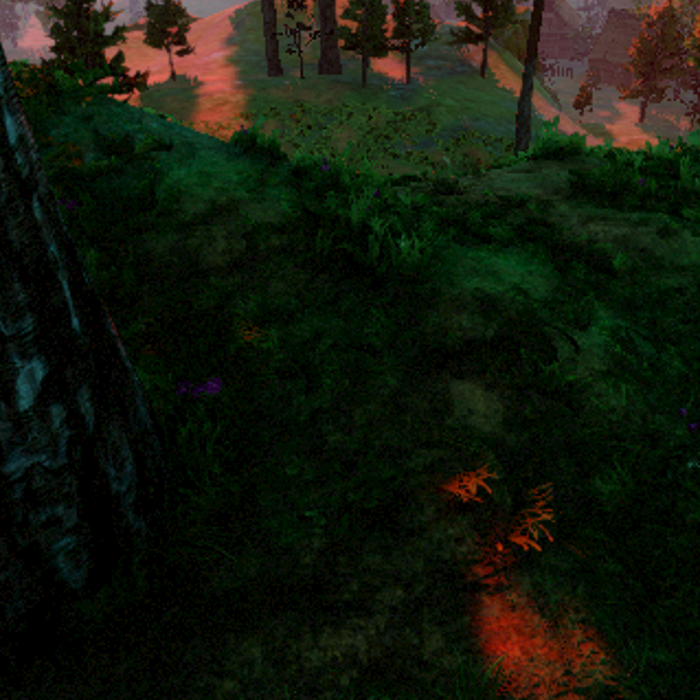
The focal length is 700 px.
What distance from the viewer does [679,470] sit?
2.82m

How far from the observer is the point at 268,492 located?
276 cm

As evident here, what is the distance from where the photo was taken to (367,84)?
4035cm

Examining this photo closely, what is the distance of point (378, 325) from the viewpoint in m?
3.46

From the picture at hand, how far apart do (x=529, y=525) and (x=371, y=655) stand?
2.42ft

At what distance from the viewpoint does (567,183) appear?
627 cm

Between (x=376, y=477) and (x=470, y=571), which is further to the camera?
(x=376, y=477)

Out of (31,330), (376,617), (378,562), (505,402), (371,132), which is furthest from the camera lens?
(371,132)

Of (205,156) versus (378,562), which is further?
(205,156)

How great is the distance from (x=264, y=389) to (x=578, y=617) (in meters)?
1.59

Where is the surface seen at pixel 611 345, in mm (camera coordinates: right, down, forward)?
(1283, -33, 3492)

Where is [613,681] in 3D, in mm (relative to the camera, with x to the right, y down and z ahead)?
(838, 1050, 2342)

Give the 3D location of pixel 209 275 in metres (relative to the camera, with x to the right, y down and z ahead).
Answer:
(-0.82, -0.44, 4.04)

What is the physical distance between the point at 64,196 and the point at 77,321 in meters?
2.75

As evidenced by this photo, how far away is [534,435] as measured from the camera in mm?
3019

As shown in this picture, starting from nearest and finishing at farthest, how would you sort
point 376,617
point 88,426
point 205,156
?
point 88,426, point 376,617, point 205,156

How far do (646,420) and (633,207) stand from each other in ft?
9.23

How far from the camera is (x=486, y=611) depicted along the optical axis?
244 centimetres

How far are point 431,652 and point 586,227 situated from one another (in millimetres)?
3368

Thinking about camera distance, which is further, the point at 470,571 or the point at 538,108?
the point at 538,108

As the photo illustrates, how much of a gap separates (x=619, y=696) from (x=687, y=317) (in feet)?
8.11

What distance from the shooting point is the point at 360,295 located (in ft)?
12.2

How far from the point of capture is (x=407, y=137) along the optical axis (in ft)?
117
